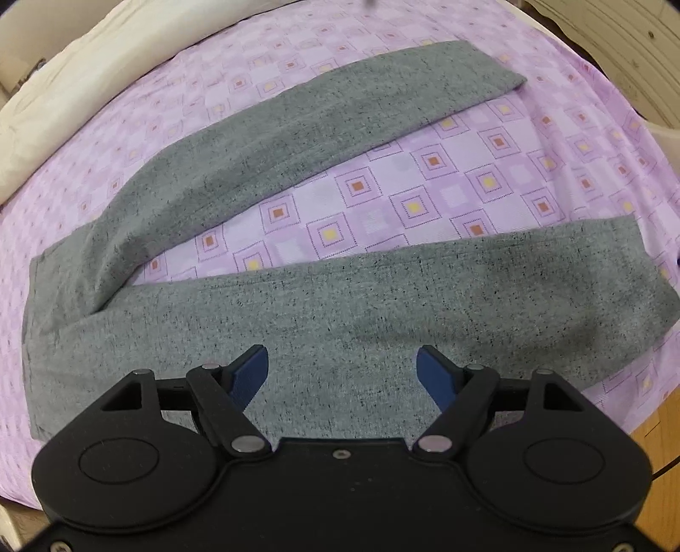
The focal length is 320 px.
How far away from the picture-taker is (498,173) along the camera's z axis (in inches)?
10.41

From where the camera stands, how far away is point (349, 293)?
0.808 ft

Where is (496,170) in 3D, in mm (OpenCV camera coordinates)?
(145, -102, 266)

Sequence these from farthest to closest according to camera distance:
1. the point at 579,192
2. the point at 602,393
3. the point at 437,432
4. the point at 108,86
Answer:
the point at 108,86 → the point at 579,192 → the point at 602,393 → the point at 437,432

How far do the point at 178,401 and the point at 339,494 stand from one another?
0.219 feet

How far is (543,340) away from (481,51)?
1.248 feet

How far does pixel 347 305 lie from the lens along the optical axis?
24.4 cm

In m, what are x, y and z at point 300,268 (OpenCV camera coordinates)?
(-0.035, -0.008, 0.259)

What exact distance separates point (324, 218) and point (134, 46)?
638mm

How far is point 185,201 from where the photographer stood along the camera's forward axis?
28.1 cm

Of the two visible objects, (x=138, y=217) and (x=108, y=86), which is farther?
(x=108, y=86)

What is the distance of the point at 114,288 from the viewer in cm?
27.8

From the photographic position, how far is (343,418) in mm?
219

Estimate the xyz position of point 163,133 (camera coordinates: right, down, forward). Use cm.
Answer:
(-26.2, -21.2, 37.3)

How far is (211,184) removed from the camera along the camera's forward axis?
285 millimetres

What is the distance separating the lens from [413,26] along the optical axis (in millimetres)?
368

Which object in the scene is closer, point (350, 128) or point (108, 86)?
point (350, 128)

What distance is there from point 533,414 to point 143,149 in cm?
51.4

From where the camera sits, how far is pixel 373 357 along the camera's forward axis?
22.8cm

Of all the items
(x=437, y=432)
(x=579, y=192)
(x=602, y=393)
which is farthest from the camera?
(x=579, y=192)

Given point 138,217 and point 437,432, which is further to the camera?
point 138,217

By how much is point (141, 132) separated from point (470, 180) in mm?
478

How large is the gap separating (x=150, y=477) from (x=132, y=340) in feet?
0.906
